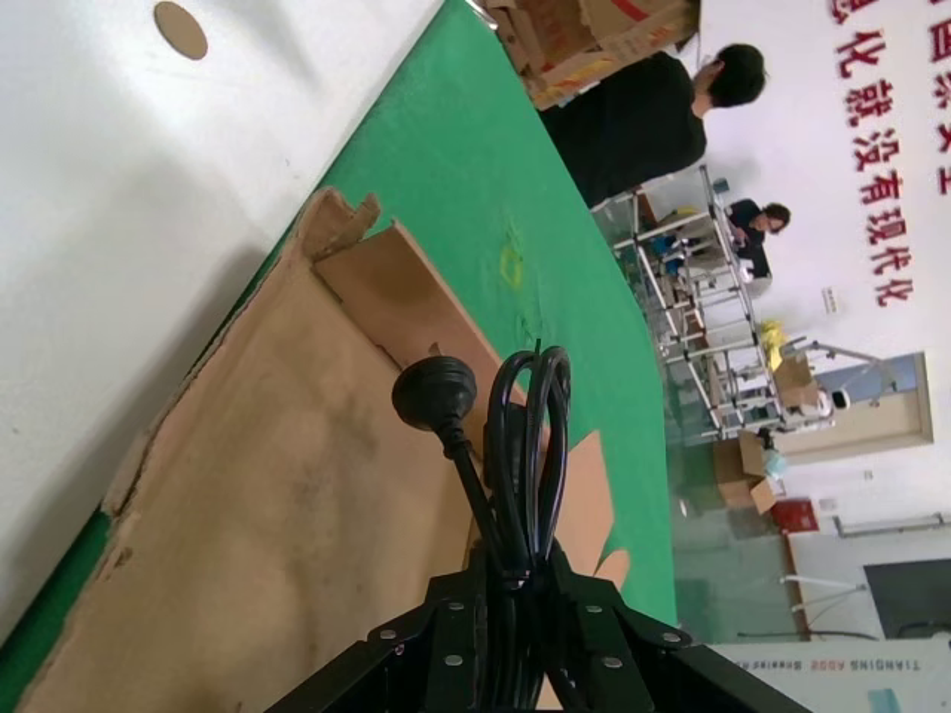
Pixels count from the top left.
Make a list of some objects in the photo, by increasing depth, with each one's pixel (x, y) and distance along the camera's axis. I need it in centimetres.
white board: [143, 184]; 22.6 cm
open cardboard box: [280, 510]; 23.3 cm
brown cardboard box: [559, 48]; 162.8 cm
white board: [828, 675]; 188.7 cm
yellow plastic bag: [771, 334]; 448.2 cm
brown cardboard box: [797, 386]; 455.2 cm
metal frame cart: [690, 268]; 469.6 cm
brown cardboard box: [739, 467]; 493.1 cm
red box: [795, 516]; 634.0 cm

